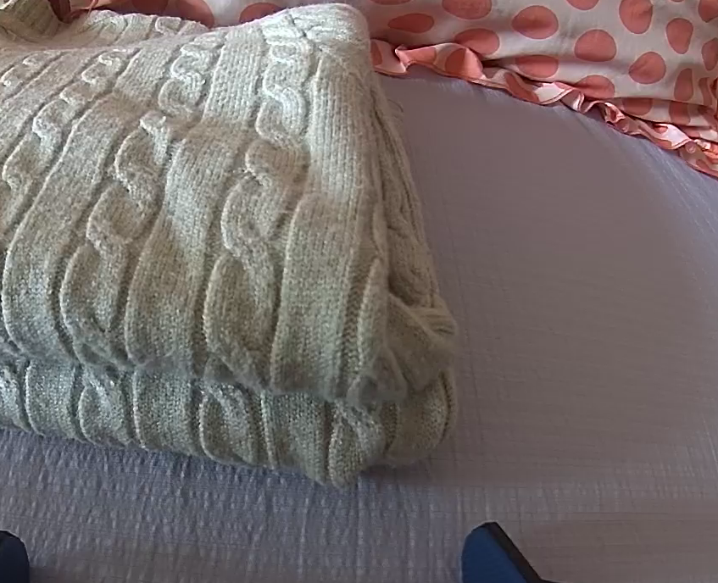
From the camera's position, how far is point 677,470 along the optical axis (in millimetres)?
145

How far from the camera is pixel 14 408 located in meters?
0.103

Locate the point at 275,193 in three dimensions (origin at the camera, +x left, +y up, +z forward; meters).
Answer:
(0.016, 0.020, 0.103)

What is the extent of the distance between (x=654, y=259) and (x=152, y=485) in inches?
9.10

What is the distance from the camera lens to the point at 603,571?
0.389 feet

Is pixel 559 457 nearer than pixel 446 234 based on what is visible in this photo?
Yes

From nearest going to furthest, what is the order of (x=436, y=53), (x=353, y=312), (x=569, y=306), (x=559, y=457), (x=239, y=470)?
(x=353, y=312) < (x=239, y=470) < (x=559, y=457) < (x=569, y=306) < (x=436, y=53)

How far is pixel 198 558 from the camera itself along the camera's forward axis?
0.338ft

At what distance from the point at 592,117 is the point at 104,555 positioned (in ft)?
1.198

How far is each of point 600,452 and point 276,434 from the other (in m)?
0.103

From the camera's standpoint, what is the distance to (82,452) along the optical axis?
11.4 cm

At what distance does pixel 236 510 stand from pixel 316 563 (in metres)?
0.023

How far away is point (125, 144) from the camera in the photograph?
0.115m

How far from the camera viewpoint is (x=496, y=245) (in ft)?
0.659

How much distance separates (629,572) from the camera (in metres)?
0.119

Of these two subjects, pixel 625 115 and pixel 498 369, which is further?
pixel 625 115

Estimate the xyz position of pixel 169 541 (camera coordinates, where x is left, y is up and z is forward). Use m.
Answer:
(0.042, -0.057, 0.104)

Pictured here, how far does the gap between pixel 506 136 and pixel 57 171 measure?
228 mm

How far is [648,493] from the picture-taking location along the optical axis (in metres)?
0.138

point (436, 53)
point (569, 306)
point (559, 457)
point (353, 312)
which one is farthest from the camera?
point (436, 53)

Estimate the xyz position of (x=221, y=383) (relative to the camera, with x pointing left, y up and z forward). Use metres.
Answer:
(0.027, -0.018, 0.100)

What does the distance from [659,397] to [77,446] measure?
18.9cm

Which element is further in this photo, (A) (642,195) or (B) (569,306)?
(A) (642,195)
